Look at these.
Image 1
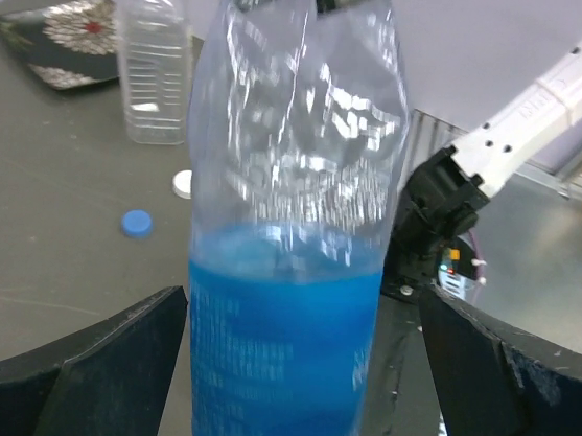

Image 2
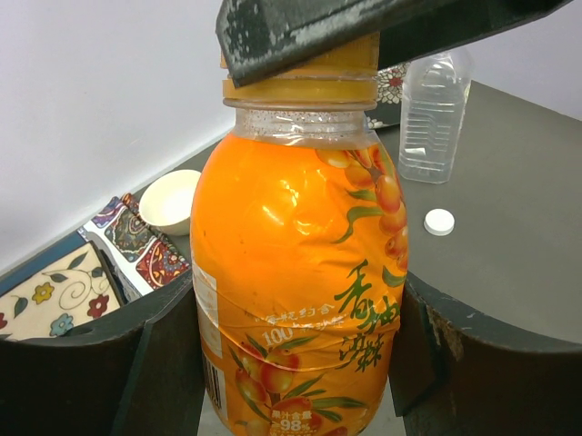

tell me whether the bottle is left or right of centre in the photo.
right
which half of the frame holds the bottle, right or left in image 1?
left
